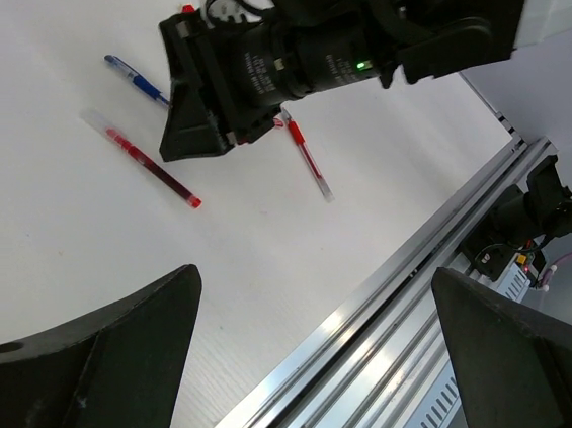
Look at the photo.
Q1. If this image is rotated 90 degrees clockwise, would the blue pen at column 127, row 71 end up below or above the gripper? Answer in JSON.
A1. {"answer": "above"}

Q2. If the photo were rotated a quarter turn counterclockwise, would the thin red pen at column 91, row 116 end up nearer the bottom or top? Answer in JSON.
A2. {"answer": "bottom"}

